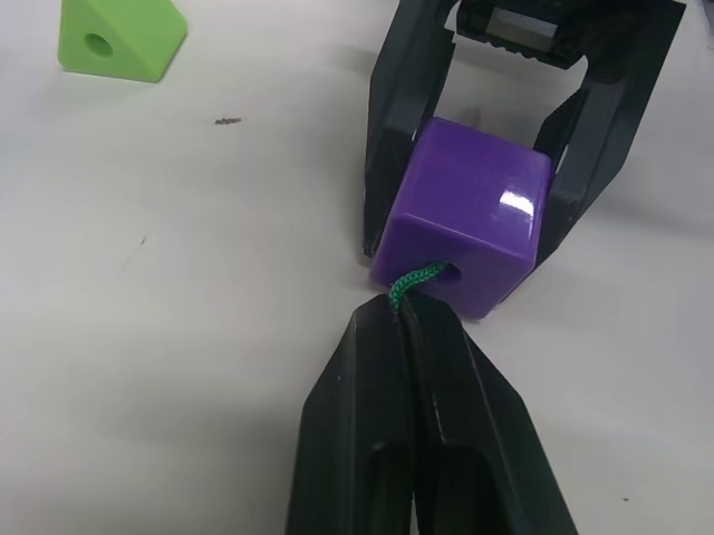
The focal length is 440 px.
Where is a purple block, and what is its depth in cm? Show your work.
Position in the image: (466, 211)
Edge pixels: (398, 195), (537, 247)
Apparent span = sqrt((537 - 398)**2 + (247 - 195)**2) = 148 px
Real span ~ 2.8 cm
Distance from the camera = focal length * real span / apparent span = 440 * 2.8 / 148 = 8.3 cm
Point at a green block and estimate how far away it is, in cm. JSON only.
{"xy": [129, 39], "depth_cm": 12.6}
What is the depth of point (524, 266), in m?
0.083
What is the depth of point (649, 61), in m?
0.094
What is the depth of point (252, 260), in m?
0.108
